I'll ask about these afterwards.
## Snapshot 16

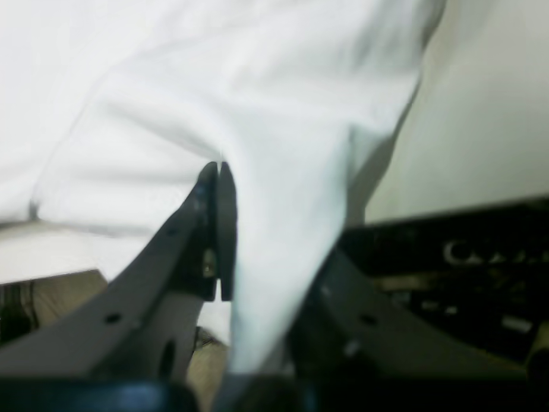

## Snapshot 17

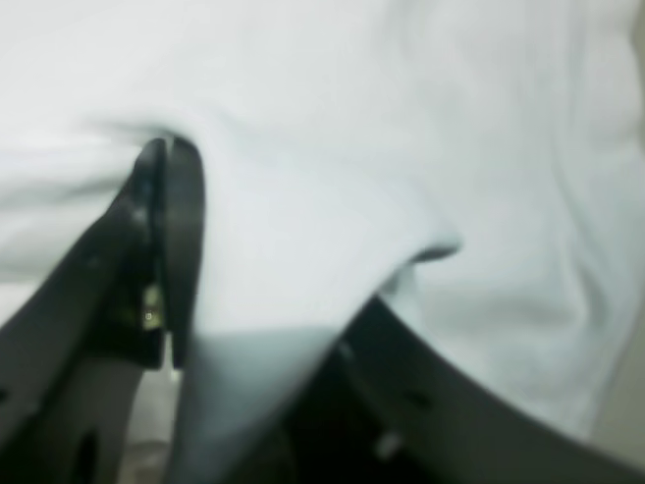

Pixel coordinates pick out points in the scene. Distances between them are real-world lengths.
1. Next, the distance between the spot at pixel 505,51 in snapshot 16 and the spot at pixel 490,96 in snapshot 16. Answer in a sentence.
The estimated distance from the spot at pixel 490,96 in snapshot 16 to the spot at pixel 505,51 in snapshot 16 is 1.8 cm.
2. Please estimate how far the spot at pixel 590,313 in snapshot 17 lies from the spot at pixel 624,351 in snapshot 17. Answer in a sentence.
distance from the spot at pixel 590,313 in snapshot 17 to the spot at pixel 624,351 in snapshot 17 is roughly 2.2 cm
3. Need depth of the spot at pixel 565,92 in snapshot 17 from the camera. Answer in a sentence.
The estimated depth of the spot at pixel 565,92 in snapshot 17 from the camera is 18.7 cm.
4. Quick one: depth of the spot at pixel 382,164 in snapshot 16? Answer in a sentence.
In camera coordinates, the spot at pixel 382,164 in snapshot 16 has a depth of 13.2 cm.
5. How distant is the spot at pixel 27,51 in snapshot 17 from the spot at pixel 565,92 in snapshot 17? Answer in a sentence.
From the spot at pixel 565,92 in snapshot 17 to the spot at pixel 27,51 in snapshot 17 it is 17.1 cm.
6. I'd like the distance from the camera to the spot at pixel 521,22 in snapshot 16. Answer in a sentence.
The depth of the spot at pixel 521,22 in snapshot 16 is 12.9 cm.
